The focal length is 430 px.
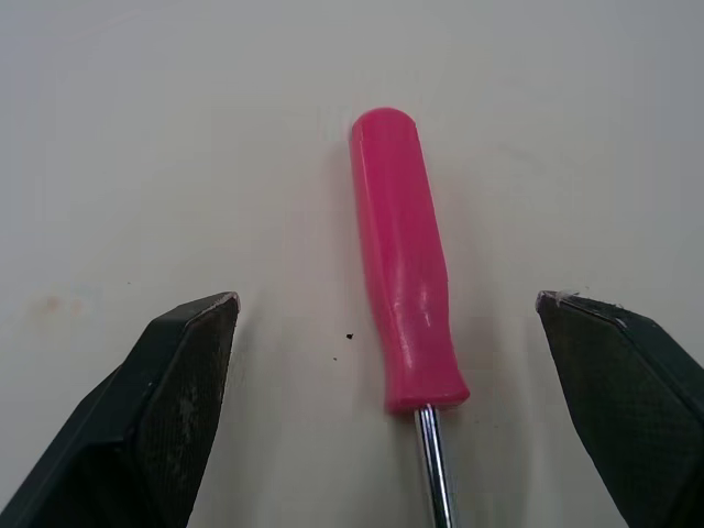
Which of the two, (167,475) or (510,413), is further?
(510,413)

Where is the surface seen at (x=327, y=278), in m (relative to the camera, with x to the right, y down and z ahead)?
(-0.008, 0.003, 0.122)

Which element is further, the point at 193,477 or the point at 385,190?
the point at 385,190

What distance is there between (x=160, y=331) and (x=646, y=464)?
79mm

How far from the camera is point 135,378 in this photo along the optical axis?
6.2 cm

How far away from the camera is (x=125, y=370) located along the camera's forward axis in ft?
0.21

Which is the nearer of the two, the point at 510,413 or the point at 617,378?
the point at 617,378

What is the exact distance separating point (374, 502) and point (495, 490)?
0.03 m

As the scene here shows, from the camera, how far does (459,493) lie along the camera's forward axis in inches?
3.92

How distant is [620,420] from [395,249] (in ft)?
0.19

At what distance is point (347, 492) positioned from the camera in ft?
0.32

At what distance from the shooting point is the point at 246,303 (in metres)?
0.12

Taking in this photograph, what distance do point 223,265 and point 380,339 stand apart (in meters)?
0.05

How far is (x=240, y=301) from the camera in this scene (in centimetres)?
11.6

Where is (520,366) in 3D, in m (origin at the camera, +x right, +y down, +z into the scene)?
(0.043, 0.026, 0.113)

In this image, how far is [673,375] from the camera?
6.2cm

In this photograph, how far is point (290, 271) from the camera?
0.12 metres

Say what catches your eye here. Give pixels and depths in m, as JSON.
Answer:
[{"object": "pink-handled steel screwdriver", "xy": [405, 297], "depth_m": 0.105}]
